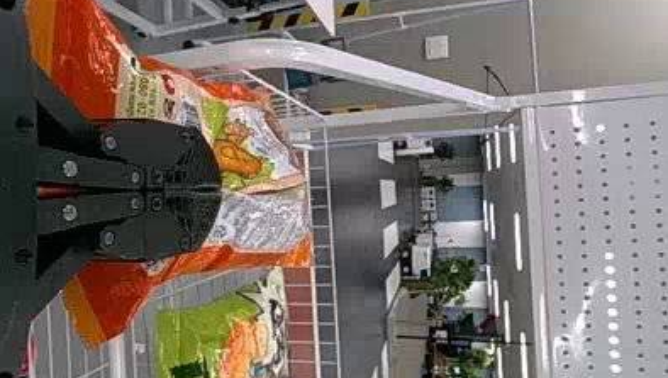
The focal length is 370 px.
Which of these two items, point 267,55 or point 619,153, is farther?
point 619,153

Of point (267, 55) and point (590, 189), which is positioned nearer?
point (267, 55)

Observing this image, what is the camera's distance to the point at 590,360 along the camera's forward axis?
0.407m

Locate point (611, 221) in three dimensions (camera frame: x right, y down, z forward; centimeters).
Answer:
(31.2, 3.6, 40.0)

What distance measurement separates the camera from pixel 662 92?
38.7cm

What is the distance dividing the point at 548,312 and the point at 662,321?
0.115 meters

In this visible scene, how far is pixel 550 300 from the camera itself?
1.369 feet

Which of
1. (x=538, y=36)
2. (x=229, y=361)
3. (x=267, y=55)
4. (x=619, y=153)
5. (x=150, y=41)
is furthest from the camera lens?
(x=538, y=36)

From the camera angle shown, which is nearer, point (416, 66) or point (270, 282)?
point (270, 282)

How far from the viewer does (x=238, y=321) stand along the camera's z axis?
355 mm

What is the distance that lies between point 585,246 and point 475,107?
20.2 centimetres

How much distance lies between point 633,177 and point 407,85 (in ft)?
0.942

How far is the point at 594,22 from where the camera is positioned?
5.790 feet

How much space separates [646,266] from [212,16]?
4.810 ft

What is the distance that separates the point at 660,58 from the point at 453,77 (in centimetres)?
94.4

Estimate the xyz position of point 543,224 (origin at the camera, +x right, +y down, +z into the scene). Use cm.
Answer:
(24.4, 4.2, 42.0)

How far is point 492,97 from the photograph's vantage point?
0.425m

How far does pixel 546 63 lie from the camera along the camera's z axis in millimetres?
1831

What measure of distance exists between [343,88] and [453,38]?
665 millimetres

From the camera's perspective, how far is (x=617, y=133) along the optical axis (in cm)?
39.8

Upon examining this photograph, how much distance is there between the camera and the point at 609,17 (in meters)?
1.745

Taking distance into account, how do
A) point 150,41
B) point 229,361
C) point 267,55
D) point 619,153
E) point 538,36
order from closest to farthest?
point 267,55 < point 229,361 < point 619,153 < point 150,41 < point 538,36

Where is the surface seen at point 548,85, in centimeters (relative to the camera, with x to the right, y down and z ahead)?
(109.3, -52.8, 182.9)
